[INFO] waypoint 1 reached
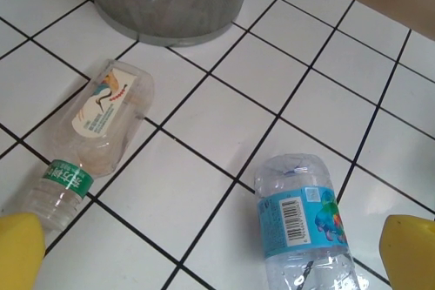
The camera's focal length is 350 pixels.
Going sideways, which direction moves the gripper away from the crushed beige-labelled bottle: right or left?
right
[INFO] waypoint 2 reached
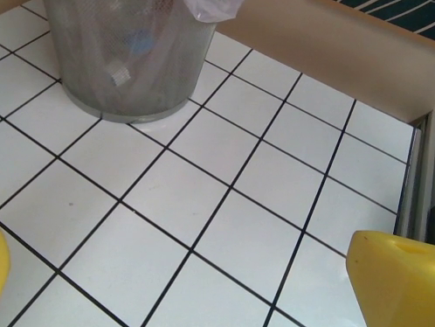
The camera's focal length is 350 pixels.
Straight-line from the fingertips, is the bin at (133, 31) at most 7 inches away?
nope
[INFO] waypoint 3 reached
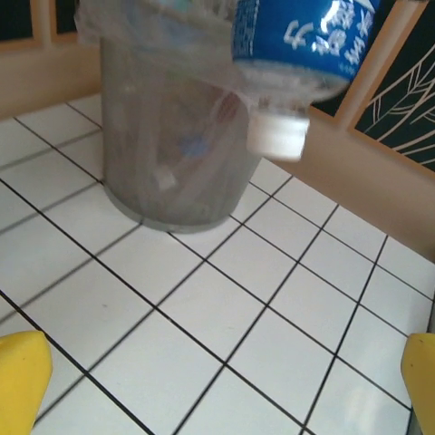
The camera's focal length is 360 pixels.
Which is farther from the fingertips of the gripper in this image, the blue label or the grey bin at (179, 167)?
the grey bin
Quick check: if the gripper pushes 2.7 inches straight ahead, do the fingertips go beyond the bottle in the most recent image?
nope
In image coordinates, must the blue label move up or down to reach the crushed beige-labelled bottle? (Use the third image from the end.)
up
